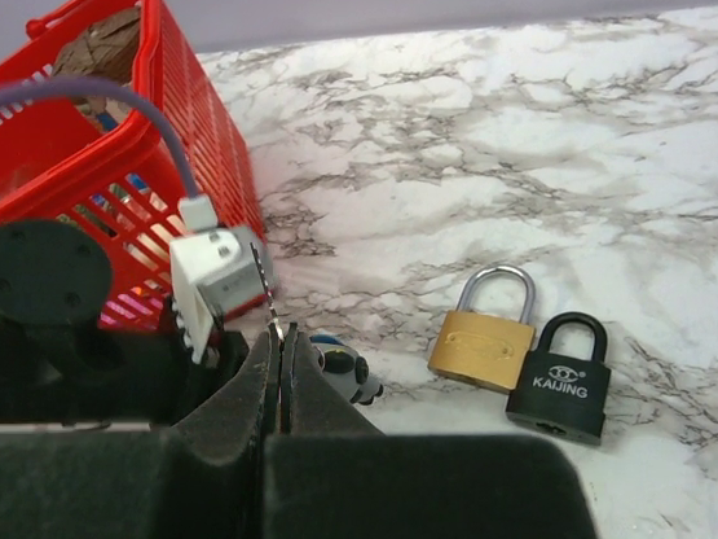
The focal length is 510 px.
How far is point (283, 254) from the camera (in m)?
0.537
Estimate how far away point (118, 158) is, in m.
0.317
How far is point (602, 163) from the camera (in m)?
0.425
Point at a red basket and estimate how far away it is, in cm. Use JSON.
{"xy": [29, 160], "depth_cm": 62.0}
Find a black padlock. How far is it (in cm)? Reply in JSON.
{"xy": [558, 397], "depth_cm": 32.1}
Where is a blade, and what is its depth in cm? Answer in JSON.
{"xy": [261, 274], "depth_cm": 28.2}
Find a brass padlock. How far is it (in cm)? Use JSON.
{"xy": [480, 350], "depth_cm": 37.2}
